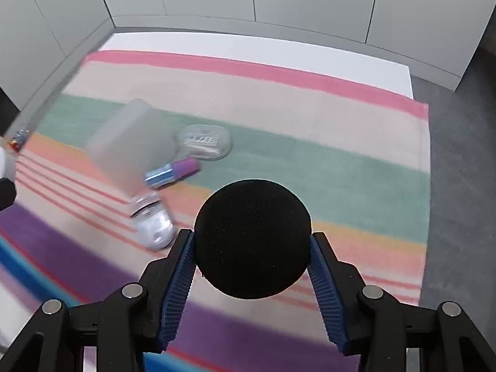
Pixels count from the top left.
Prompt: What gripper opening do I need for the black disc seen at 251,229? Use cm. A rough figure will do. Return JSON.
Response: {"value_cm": 5}

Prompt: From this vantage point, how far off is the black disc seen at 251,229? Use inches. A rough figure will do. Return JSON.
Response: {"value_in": 4}

